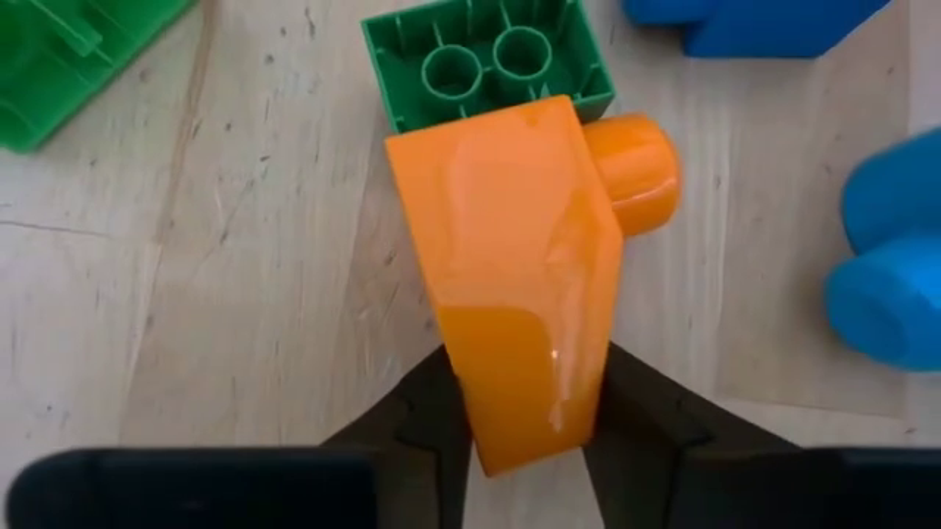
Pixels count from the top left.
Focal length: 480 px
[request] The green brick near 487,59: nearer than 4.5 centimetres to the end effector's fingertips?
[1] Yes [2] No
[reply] 2
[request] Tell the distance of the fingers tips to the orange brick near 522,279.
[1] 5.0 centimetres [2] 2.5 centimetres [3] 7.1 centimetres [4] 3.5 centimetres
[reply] 4
